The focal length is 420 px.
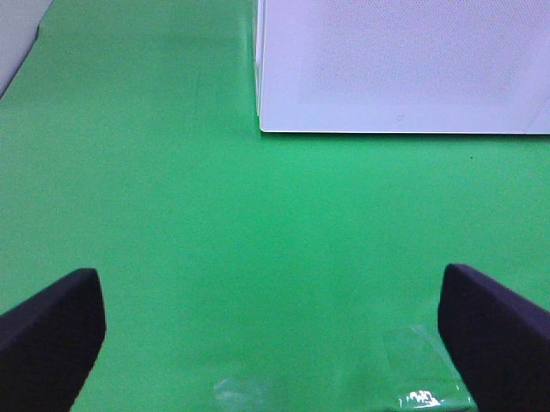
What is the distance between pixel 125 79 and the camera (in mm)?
630

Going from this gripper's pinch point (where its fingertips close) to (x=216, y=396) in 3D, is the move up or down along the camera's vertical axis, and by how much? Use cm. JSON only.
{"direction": "down", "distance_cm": 13.5}

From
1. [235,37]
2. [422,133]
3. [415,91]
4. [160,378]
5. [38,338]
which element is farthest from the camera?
[235,37]

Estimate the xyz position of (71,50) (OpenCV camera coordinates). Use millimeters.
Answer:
(-320, -218, 679)

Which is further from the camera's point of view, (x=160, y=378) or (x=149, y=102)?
(x=149, y=102)

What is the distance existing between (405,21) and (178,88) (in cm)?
32.9

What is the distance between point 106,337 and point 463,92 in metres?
0.464

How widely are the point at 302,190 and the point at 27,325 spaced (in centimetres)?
41.7

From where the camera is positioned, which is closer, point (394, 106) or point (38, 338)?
point (38, 338)

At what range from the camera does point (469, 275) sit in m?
0.109

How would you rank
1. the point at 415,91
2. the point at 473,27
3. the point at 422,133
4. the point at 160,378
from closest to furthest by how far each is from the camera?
the point at 160,378 < the point at 473,27 < the point at 415,91 < the point at 422,133

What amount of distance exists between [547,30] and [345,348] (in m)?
0.395

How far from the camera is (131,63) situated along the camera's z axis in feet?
2.160

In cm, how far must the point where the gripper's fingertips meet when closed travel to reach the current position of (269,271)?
30.3

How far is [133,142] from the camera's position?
1.767 ft

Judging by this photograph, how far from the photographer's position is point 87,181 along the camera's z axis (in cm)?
49.1

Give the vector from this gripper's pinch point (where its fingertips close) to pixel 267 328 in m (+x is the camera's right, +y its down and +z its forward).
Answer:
(-0.005, 0.094, 0.259)

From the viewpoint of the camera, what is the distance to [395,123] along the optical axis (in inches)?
21.22

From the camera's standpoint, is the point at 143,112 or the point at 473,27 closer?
the point at 473,27

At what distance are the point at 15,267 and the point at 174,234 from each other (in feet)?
0.491

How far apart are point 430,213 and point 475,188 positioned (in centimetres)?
7.4

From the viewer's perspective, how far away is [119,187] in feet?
1.595

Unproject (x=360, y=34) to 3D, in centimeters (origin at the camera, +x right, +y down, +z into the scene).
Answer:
(9.1, -16.0, 44.8)

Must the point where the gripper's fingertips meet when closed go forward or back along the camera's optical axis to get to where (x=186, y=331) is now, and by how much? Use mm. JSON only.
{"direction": "forward", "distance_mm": 254}

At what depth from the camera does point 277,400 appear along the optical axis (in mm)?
340

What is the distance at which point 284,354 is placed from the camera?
1.194ft

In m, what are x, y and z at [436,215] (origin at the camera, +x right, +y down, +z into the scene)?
(0.181, 0.032, 0.474)
